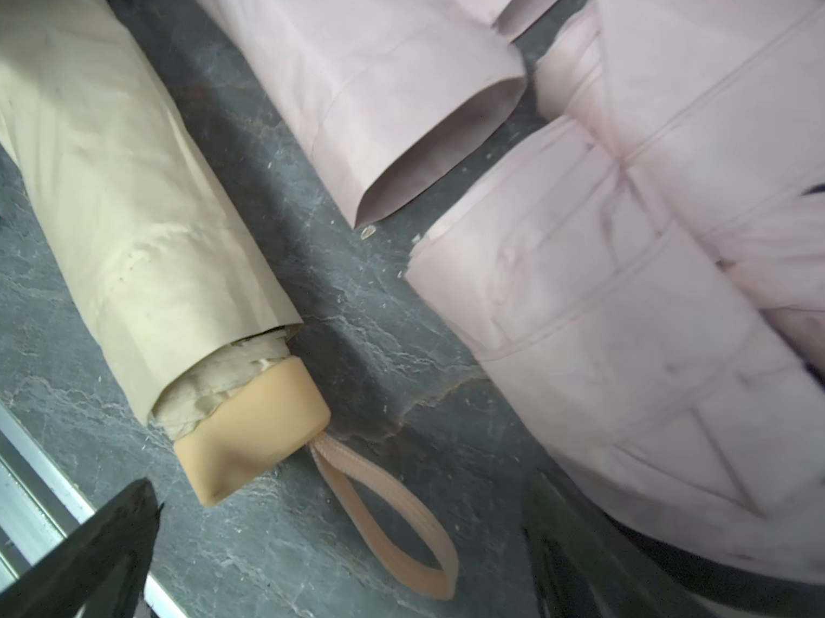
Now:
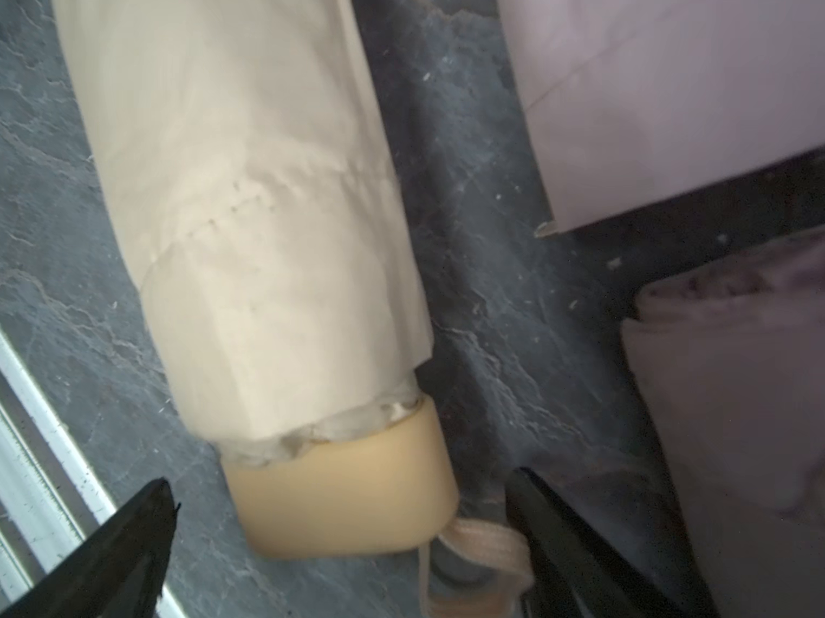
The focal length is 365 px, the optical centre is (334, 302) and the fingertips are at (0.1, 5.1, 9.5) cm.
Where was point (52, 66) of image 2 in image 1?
[38, 232]
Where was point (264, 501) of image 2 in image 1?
[198, 457]
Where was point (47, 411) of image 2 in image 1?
[61, 478]
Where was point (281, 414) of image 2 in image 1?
[171, 370]
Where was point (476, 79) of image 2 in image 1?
[299, 157]
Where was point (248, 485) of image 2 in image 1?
[186, 448]
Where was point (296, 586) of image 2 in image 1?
[268, 559]
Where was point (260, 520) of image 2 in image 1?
[196, 468]
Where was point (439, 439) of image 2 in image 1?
[303, 375]
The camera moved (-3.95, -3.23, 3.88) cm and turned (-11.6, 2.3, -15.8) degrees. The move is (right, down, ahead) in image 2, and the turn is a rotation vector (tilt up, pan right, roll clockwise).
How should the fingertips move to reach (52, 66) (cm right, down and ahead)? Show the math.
Match in image 1: (38, 232)
Lens distortion: small
With the camera's turn undone = (38, 232) rotated by (11.6, -2.3, 15.8) degrees = (30, 55)
Parallax in x = 30 - 52 = -22 px
Pixels from centre = 30 - 334 = -304 px
Depth = (focal length * move right - pixels from centre * move ahead) / parallax = (365 * (-3.95) - (-304) * 3.88) / (-22) = (-1441.75 - (-1179.52)) / (-22) = -262.23 / (-22) = 11.9 cm
Right of the camera: about -9.3 cm
Down from the camera: about -7.3 cm
Offset = (right, down, depth) - fingertips = (-9.3, -7.3, 11.9) - (0.1, 5.1, 9.5) = (-9.4, -12.4, 2.4) cm
If I closed now, would that point be between the fingertips? no
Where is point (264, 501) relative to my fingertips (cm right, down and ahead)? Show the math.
Match in image 1: (198, 457)
Lens distortion: small
With the camera's turn undone = (198, 457) rotated by (11.6, -2.3, 15.8) degrees = (163, 336)
Parallax in y = 336 - 501 = -165 px
Pixels from centre = 336 - 302 = 34 px
Depth = (focal length * move down - pixels from centre * move ahead) / parallax = (365 * (-3.23) - 34 * 3.88) / (-165) = (-1178.95 - 131.92) / (-165) = -1310.87 / (-165) = 7.9 cm
Right of the camera: about -1.5 cm
Down from the camera: about 4.0 cm
Offset = (right, down, depth) - fingertips = (-1.5, 4.0, 7.9) - (0.1, 5.1, 9.5) = (-1.6, -1.1, -1.6) cm
If I closed now, would that point be between the fingertips? maybe
